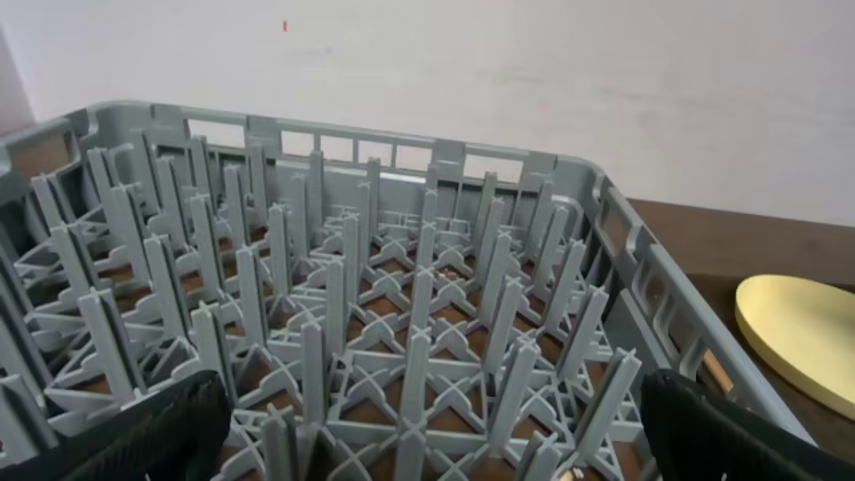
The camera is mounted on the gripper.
### Estimate the left/right move needed to align the gripper with the grey dish rack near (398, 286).
a: left: 3 centimetres
b: right: 3 centimetres
a: left: 3 centimetres

### Checking: how far is the grey dish rack from my camera right now?
a: 36 centimetres
b: 79 centimetres
a: 36 centimetres

